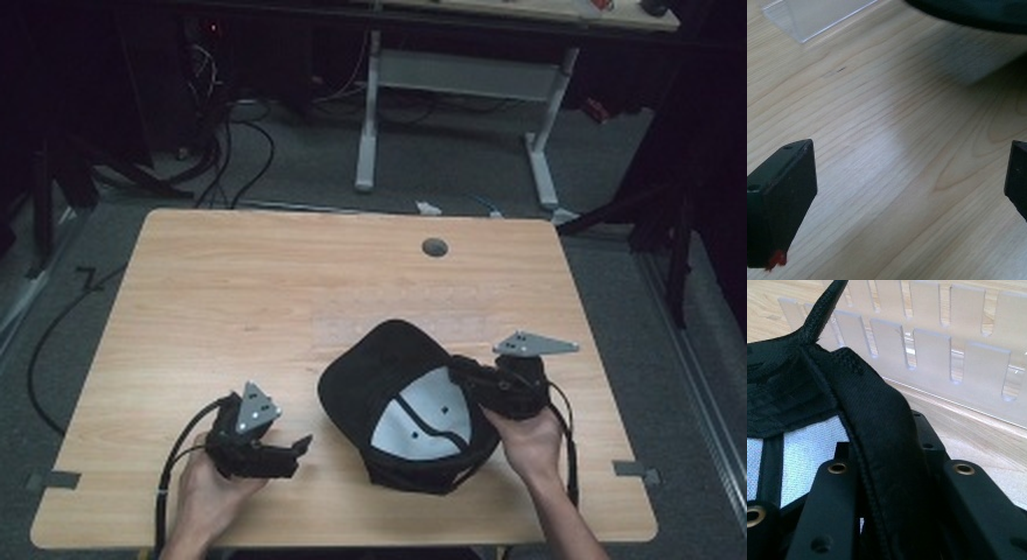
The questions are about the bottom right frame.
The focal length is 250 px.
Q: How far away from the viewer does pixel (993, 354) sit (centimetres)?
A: 16.7 cm
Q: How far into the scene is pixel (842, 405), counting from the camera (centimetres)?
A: 8.9 cm
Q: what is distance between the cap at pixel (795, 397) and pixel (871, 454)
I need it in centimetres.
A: 11.8 cm
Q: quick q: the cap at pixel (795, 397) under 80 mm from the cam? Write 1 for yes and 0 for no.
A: 0
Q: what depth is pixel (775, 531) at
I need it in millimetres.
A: 56 mm
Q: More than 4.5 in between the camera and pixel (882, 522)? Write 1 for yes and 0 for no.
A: 0
